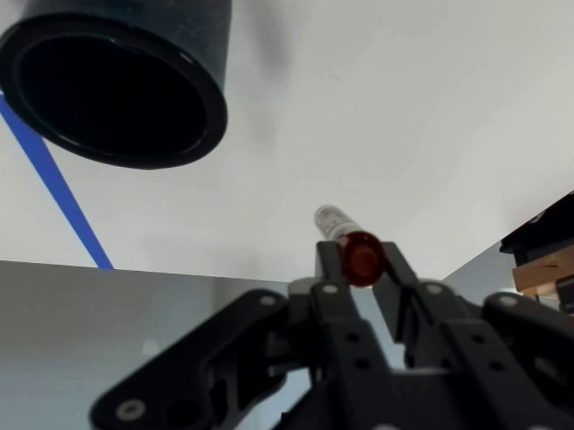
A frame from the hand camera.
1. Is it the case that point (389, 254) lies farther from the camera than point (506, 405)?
Yes.
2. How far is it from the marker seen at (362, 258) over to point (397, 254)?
~1.3 cm.
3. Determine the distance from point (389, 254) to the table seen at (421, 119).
~22.6 cm.
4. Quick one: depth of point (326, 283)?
~12.9 cm.
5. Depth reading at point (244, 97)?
~32.7 cm.
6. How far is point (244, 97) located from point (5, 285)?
~111.5 cm.
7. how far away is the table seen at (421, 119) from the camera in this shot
~34.8 cm.
